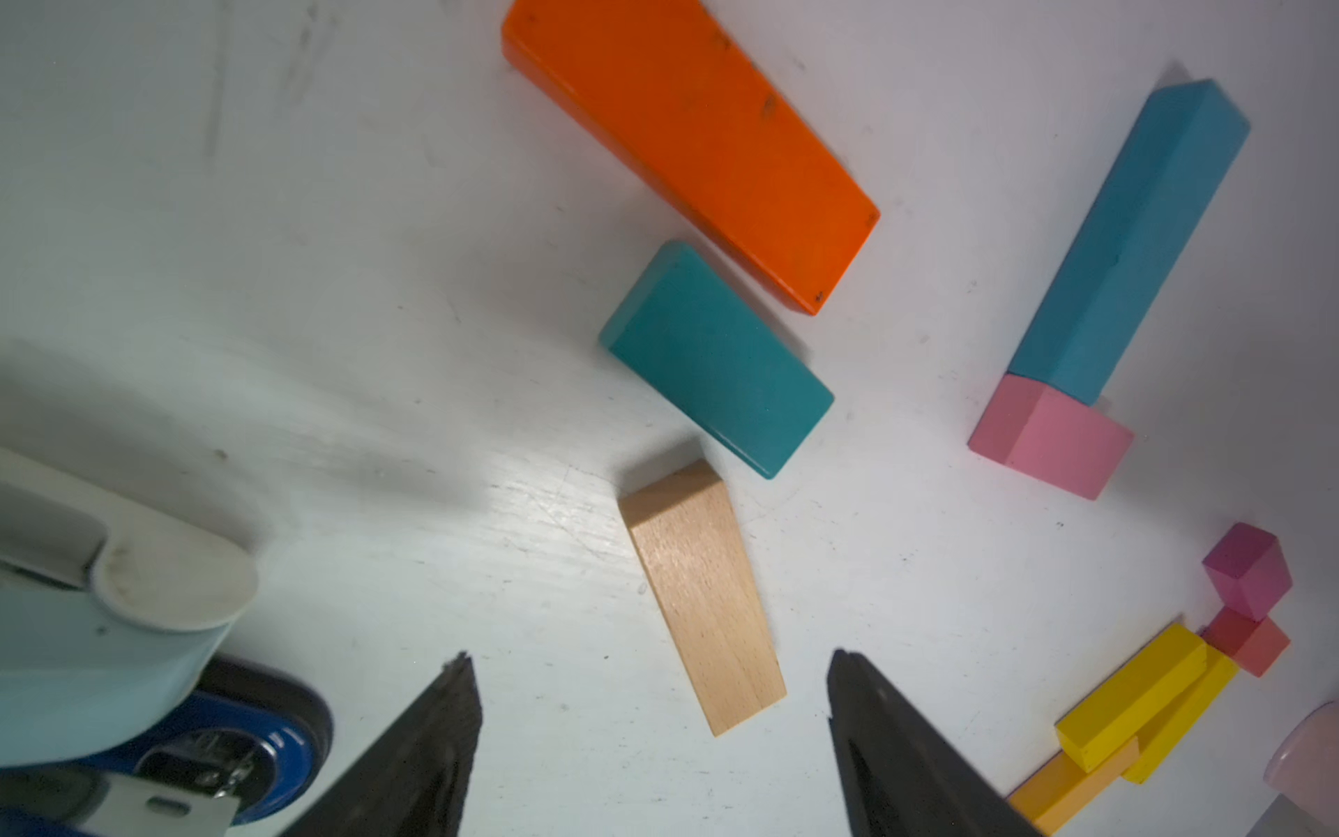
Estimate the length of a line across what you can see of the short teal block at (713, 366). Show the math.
Real span ≈ 2.9 cm
Opposite edges: (679, 408), (756, 315)
Span in the image = √((756 - 679)² + (408 - 315)²) = 121 px
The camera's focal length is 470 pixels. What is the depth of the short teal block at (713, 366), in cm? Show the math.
Distance = focal length × real span / span in the image = 470 × 2.9 / 121 = 11.3 cm
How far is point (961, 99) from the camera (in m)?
0.128
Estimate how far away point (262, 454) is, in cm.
10.6
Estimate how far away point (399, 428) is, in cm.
11.3
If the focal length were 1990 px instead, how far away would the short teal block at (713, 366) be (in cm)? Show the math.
Distance = focal length × real span / span in the image = 1990 × 2.9 / 121 = 47.7 cm
